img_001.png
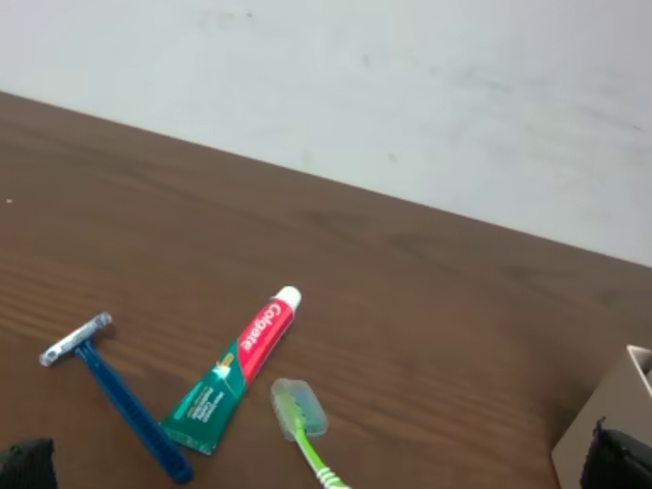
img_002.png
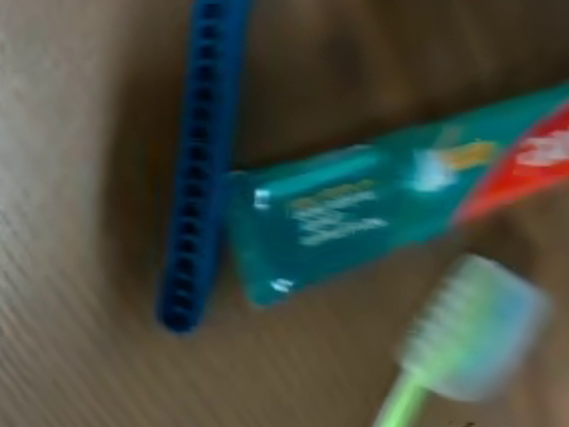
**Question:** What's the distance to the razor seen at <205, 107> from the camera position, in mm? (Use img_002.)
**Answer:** 152

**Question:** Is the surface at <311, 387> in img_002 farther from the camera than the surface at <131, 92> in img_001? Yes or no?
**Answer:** No

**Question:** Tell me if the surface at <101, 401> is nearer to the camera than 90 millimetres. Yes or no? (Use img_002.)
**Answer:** No

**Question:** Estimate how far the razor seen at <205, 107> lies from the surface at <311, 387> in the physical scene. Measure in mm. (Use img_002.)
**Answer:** 85

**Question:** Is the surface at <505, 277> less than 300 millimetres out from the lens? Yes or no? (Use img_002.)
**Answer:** Yes

